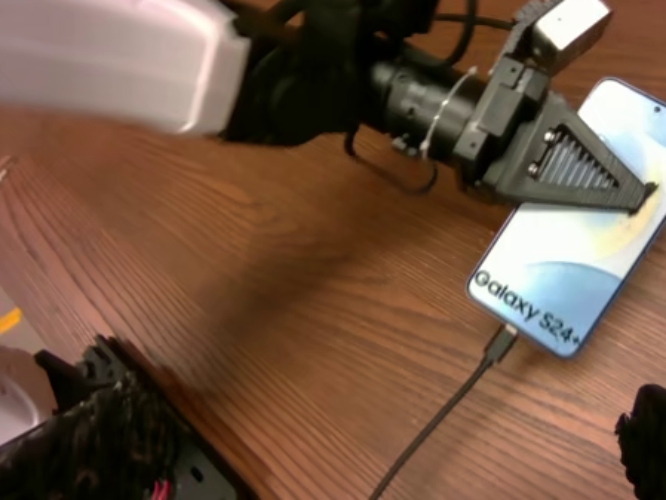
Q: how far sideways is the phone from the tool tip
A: Right by 9.4 cm
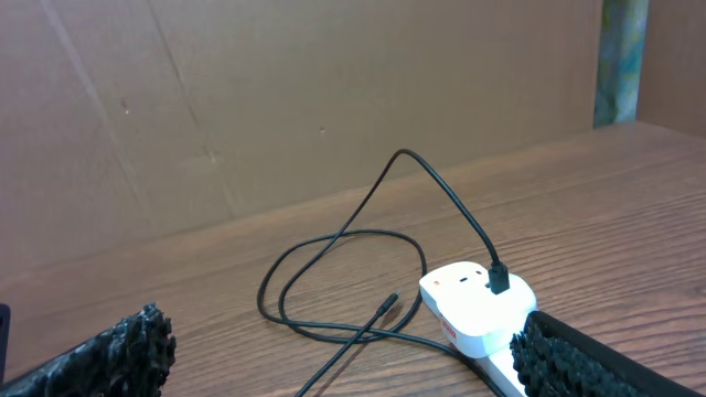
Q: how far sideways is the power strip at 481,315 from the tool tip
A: Right by 9.3 cm
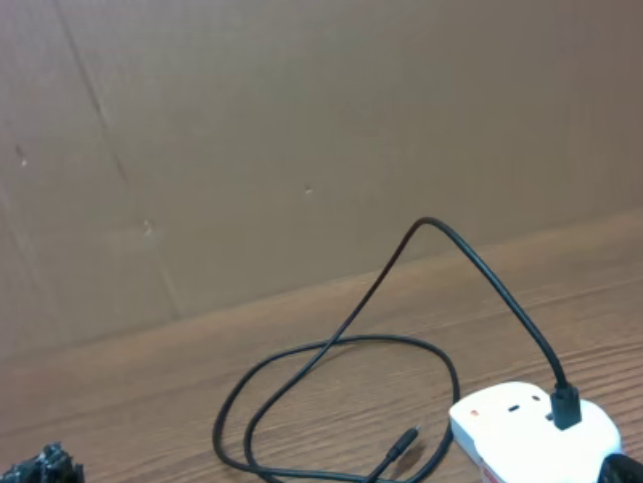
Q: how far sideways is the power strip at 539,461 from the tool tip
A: Right by 9.4 cm
